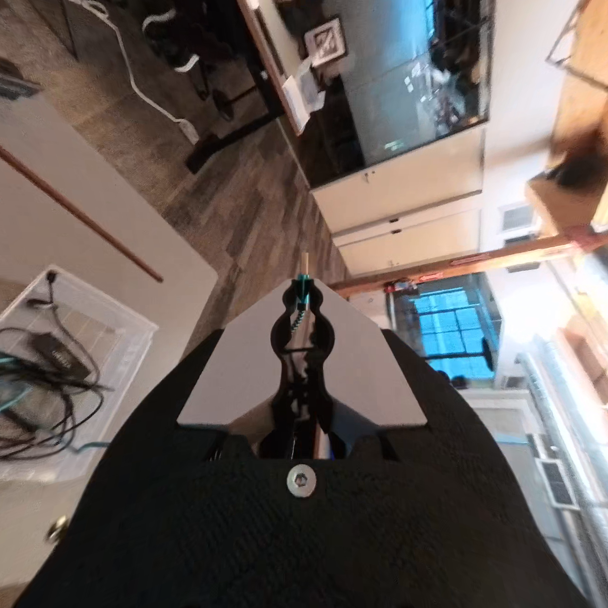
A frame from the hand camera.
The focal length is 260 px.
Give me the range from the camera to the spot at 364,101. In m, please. About 3.150 meters.
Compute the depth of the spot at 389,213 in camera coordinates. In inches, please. About 168.9 inches.
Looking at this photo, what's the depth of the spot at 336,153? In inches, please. About 144.7 inches.
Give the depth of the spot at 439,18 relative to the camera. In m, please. About 2.570 meters.
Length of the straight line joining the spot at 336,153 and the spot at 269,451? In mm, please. About 3791 millimeters.
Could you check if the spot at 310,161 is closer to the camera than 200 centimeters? No.
